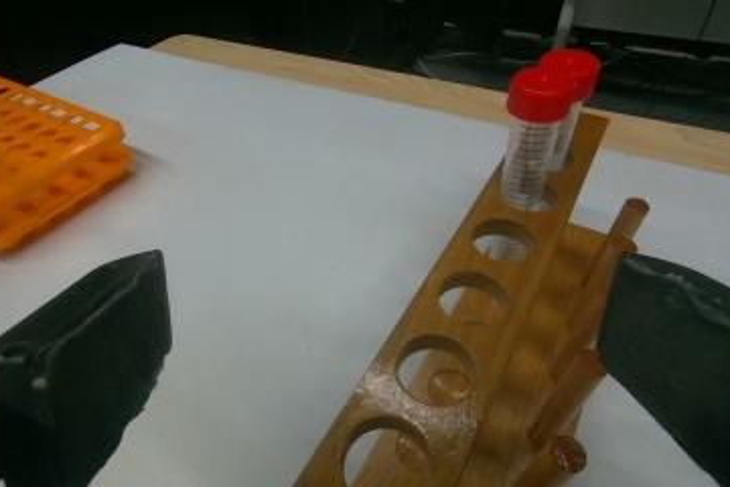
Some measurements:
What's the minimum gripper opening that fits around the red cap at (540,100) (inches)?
0.8 in.
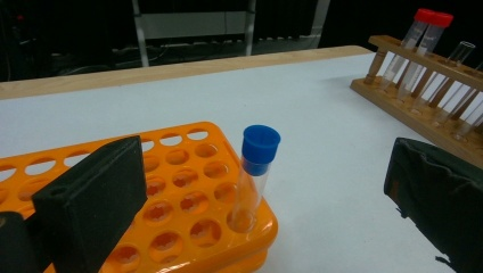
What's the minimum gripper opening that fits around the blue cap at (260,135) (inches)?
0.6 in.
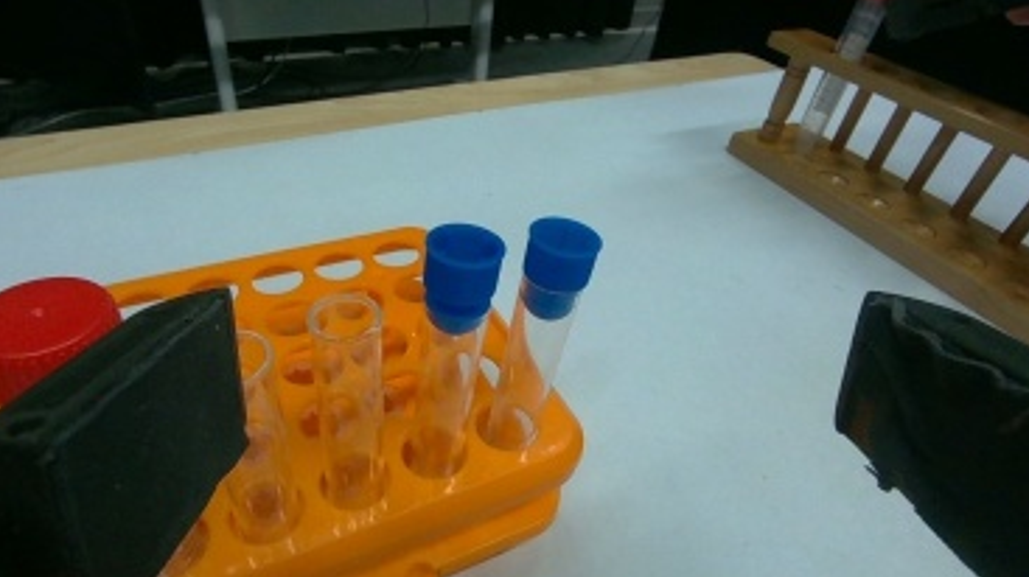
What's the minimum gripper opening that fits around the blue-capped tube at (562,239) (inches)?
0.5 in.
